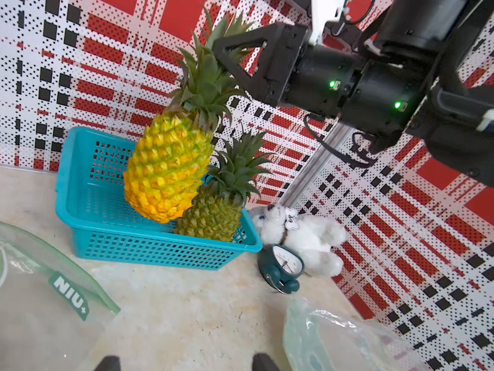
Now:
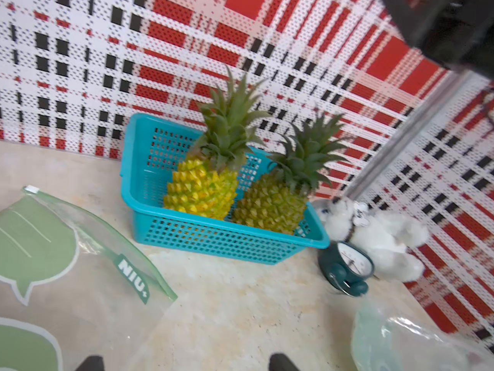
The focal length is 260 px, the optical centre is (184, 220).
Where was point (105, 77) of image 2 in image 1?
[41, 89]
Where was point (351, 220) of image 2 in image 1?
[283, 225]
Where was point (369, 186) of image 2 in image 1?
[301, 193]
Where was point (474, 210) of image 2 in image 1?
[381, 211]
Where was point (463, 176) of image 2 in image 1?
[372, 183]
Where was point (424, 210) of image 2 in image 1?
[345, 212]
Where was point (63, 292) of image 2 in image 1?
out of view
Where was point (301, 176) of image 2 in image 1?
[233, 188]
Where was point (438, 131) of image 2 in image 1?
[352, 145]
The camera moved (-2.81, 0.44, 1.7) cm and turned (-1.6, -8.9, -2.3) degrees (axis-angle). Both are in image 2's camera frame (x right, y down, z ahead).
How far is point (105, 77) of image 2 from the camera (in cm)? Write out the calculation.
Same point in image 1: (41, 89)
Lens distortion: small, but non-square pixels can throw off triangulation
Estimated depth ~ 48.6 cm
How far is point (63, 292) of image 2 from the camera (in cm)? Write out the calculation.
Same point in image 1: out of view, so can't triangulate
Estimated depth ~ 24.7 cm
